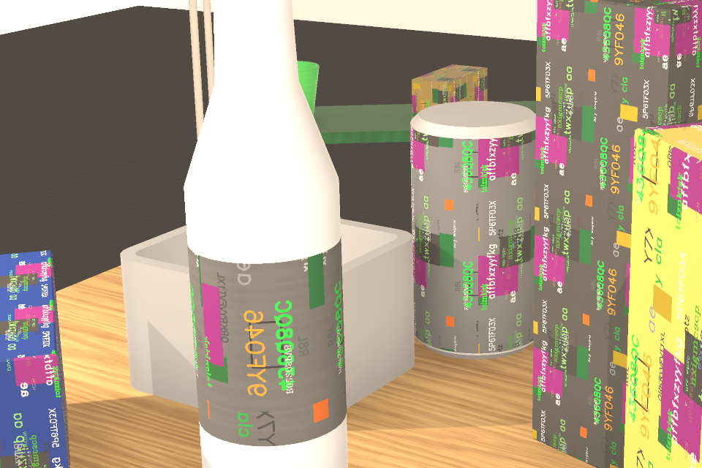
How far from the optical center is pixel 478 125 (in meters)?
0.707

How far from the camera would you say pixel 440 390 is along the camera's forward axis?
706 mm

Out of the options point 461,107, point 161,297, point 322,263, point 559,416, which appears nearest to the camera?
point 322,263

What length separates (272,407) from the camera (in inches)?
21.93

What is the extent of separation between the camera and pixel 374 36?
5656 millimetres

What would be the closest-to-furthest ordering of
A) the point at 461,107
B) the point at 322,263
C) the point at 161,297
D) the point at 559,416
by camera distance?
the point at 322,263 → the point at 559,416 → the point at 161,297 → the point at 461,107

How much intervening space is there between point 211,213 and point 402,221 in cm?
281.0

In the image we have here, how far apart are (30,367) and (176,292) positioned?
0.444 feet

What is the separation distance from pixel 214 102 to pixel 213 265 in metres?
0.061

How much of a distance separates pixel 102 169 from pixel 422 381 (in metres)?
3.236

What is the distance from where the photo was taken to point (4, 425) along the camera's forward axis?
559 millimetres

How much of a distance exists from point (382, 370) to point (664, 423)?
311 millimetres

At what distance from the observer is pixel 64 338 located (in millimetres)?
784

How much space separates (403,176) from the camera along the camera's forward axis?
371.4 centimetres

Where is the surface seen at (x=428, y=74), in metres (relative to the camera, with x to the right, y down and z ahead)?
(0.123, -0.251, 2.284)

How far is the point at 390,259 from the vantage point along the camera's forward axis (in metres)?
0.699

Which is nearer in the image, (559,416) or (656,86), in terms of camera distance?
(656,86)

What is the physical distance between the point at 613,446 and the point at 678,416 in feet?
0.720

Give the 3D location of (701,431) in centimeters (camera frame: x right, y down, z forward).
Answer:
(9.3, 5.2, 38.4)

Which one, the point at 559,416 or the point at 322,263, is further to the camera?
the point at 559,416

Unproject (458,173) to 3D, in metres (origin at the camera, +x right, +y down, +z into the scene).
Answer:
(0.052, -0.030, 0.708)

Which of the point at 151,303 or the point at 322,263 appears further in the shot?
the point at 151,303

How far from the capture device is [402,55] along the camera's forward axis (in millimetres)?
5267
